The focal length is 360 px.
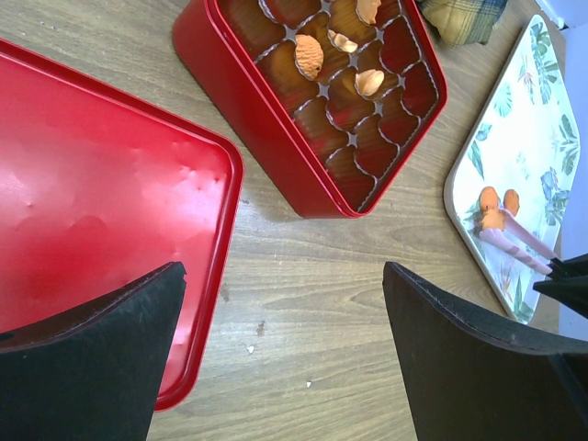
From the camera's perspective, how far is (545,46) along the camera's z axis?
2.053 ft

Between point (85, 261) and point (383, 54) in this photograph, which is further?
point (383, 54)

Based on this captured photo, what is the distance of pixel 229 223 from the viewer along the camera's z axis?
26.0cm

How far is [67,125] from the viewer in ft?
0.669

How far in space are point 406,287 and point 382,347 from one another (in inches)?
10.89

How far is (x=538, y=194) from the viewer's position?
60.9 centimetres

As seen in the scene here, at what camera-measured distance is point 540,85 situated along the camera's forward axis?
62.6 cm

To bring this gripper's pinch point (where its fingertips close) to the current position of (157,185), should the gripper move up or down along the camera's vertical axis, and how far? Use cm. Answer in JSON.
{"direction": "up", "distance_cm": 4.5}

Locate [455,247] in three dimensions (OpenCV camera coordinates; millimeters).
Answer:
(202, 29, 456)

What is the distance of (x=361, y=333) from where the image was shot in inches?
13.81

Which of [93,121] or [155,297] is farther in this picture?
[93,121]

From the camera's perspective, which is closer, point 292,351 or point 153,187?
point 153,187

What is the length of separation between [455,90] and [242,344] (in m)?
0.408

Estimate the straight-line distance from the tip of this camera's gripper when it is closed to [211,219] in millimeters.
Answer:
123

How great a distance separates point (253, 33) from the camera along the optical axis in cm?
24.9

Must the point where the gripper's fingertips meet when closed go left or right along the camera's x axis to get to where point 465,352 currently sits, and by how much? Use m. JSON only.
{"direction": "right", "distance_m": 0.043}

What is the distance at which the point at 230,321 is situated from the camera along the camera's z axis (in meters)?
0.266

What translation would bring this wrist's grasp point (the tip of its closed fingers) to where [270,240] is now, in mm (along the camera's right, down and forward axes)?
(-14, -6, 139)

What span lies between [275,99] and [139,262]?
0.436 feet

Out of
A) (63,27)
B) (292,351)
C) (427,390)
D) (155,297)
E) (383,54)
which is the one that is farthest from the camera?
(383,54)

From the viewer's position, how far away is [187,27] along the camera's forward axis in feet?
0.719

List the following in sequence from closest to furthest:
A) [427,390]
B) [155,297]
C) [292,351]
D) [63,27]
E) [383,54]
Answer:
1. [427,390]
2. [155,297]
3. [63,27]
4. [292,351]
5. [383,54]

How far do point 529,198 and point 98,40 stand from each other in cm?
62.7

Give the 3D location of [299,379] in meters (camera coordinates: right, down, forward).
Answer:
(0.003, 0.132, 0.304)

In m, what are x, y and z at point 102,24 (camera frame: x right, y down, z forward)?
(-0.118, -0.122, 0.216)

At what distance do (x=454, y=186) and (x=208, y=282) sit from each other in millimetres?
316

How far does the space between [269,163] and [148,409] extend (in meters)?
0.192
